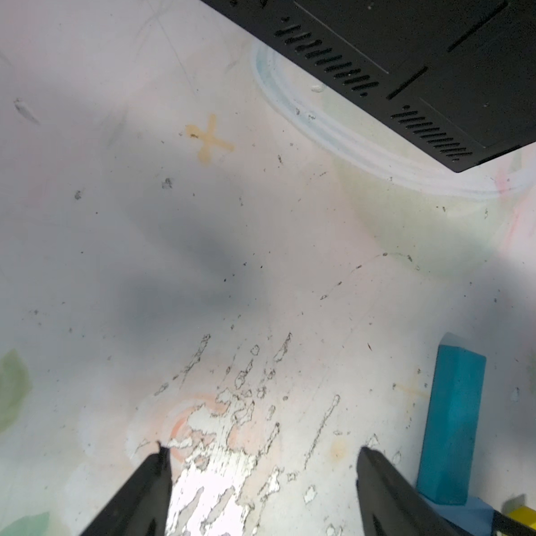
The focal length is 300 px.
### Tell me how far into the scene the teal block at pixel (458, 381) sits, measured from the camera. Answer in mm. Reply in plain English.
Roughly 191 mm.

### How wide is the teal block at pixel (458, 381) where the fingers would close on it (mm)? Reply in plain English.
Just about 30 mm.

